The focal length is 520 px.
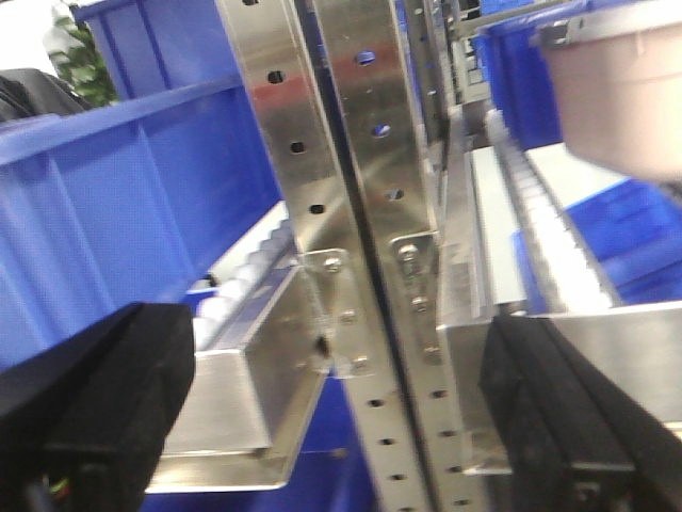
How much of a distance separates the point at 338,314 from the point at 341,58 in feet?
0.667

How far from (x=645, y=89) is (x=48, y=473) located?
487mm

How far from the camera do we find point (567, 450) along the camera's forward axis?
74 millimetres

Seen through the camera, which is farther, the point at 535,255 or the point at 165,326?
the point at 535,255

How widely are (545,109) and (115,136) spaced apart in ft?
1.829

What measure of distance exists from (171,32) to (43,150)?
50.2cm

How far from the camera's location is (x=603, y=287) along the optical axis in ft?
0.971

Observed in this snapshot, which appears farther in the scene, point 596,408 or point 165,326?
point 165,326

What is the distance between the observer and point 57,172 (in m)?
0.343

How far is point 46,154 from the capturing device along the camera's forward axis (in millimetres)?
335

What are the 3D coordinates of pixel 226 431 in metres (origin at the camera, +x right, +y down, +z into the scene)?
(-0.065, 0.128, 0.342)

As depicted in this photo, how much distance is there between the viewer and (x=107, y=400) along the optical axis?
3.23 inches

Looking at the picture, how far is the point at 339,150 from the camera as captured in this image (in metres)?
0.365

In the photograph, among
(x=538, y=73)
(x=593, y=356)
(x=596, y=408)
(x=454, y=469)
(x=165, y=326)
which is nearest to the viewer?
(x=596, y=408)

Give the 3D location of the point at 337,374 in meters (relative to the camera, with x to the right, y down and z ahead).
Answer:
(0.009, 0.127, 0.475)

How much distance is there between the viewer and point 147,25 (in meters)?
0.777

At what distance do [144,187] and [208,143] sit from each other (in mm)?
130

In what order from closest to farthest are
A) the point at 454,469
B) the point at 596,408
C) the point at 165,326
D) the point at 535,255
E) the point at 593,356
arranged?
the point at 596,408 < the point at 165,326 < the point at 593,356 < the point at 535,255 < the point at 454,469

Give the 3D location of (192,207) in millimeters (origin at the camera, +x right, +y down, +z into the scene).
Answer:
(-129, -25, 504)

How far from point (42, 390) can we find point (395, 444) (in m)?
0.480

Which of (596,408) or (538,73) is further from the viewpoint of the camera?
(538,73)

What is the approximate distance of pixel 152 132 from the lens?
45.7cm

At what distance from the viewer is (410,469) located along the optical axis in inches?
20.47
